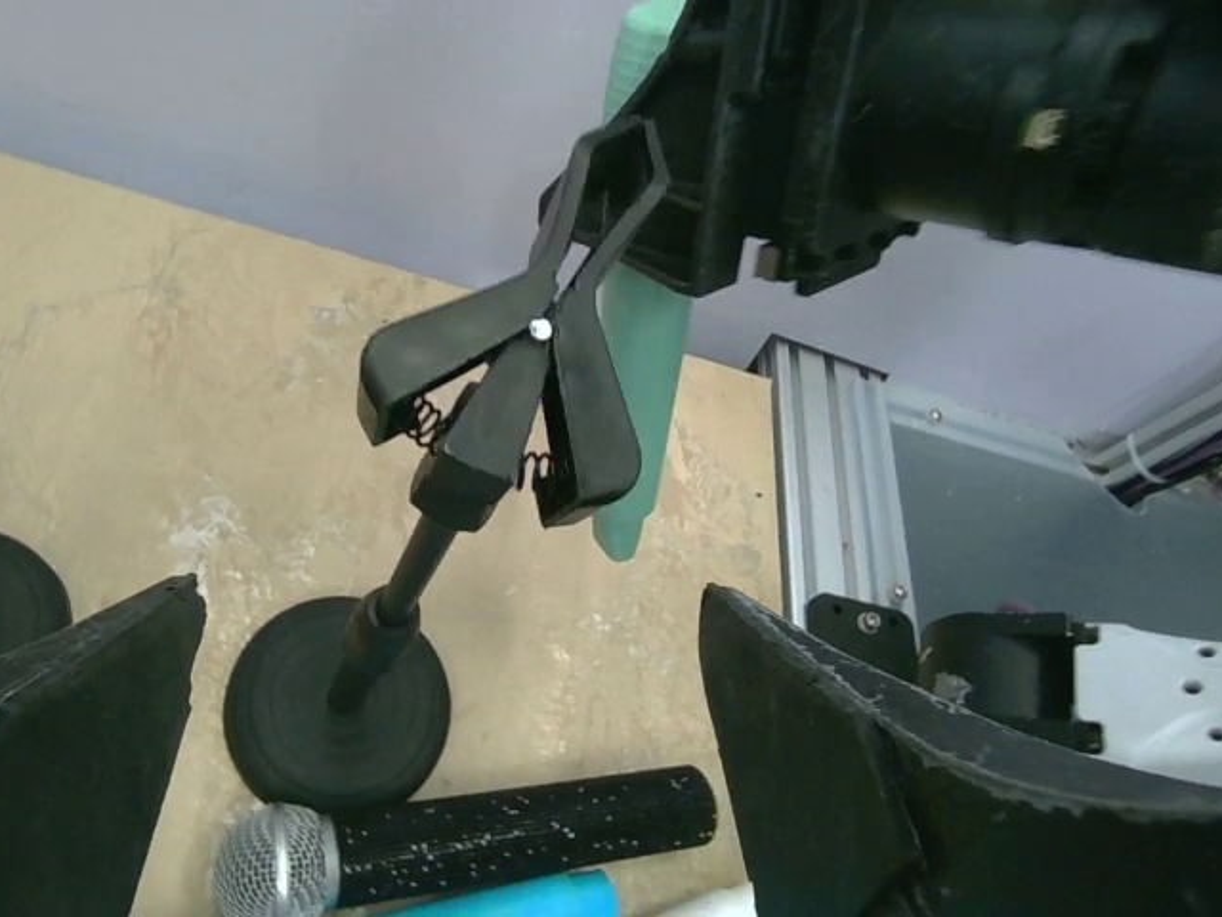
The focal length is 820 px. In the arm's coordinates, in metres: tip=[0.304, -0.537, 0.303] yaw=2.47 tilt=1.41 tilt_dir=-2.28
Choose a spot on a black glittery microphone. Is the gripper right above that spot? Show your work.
Black glittery microphone: at (300, 864)
Going straight down, the gripper lands at: (343, 821)
Gap right in the image ≈ -0.016 m
Gap up in the image ≈ -0.018 m
Image right, in the arm's axes = (cos(yaw), sin(yaw)) = (cos(2.47), sin(2.47)) = (-0.783, 0.622)
Image up, in the arm's axes = (-sin(yaw), cos(yaw)) = (-0.622, -0.783)
Move = gap right × image right + gap up × image up = -0.016 × (-0.783, 0.622) + (-0.018) × (-0.622, -0.783) = (0.024, 0.004) m
Goal = tip + move = (0.304, -0.537) + (0.024, 0.004) = (0.328, -0.533) m
Distance to move = √(0.024² + 0.004²) = 0.024 m
Lined up (within 0.02 m)? 0.024 ≥ 0.02, so no
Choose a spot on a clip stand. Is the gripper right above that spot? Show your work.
Clip stand: at (338, 696)
Going straight down, the gripper lands at: (343, 821)
Gap right in the image ≈ -0.007 m
Gap up in the image ≈ 0.053 m
Image right, in the arm's axes = (cos(yaw), sin(yaw)) = (cos(2.47), sin(2.47)) = (-0.783, 0.622)
Image up, in the arm's axes = (-sin(yaw), cos(yaw)) = (-0.622, -0.783)
Move = gap right × image right + gap up × image up = -0.007 × (-0.783, 0.622) + 0.053 × (-0.622, -0.783) = (-0.027, -0.046) m
Goal = tip + move = (0.304, -0.537) + (-0.027, -0.046) = (0.277, -0.583) m
Distance to move = √((-0.027)² + (-0.046)²) = 0.053 m
Lined up (within 0.02 m)? 0.053 ≥ 0.02, so no
